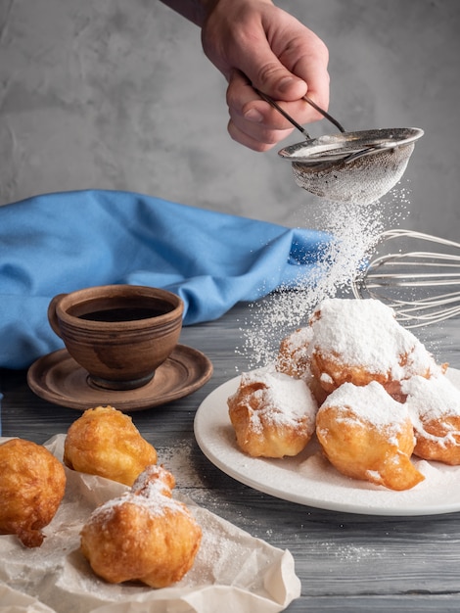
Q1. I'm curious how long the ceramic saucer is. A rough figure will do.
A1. 14 centimeters.

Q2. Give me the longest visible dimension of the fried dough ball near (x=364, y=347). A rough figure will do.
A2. 9 centimeters.

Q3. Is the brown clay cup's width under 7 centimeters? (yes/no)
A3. No.

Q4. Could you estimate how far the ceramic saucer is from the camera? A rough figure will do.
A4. 94 centimeters.

